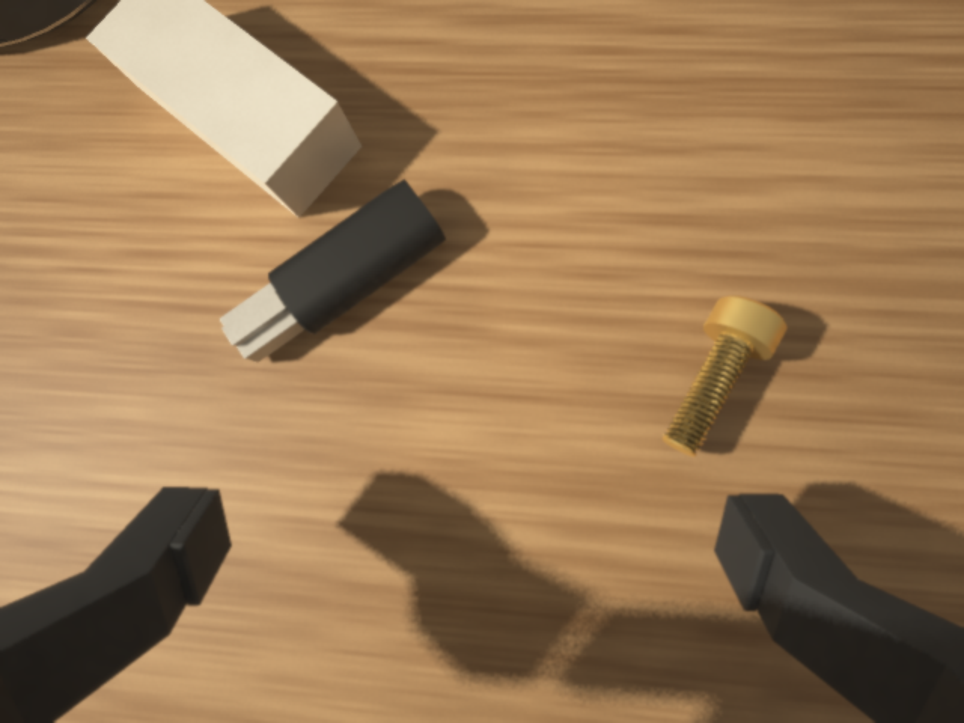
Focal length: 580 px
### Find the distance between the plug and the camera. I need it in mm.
132

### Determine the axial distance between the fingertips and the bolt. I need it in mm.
25

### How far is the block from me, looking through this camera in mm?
133

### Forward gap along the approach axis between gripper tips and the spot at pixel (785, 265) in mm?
44

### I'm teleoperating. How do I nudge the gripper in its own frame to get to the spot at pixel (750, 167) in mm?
right 66, up 57 and forward 59

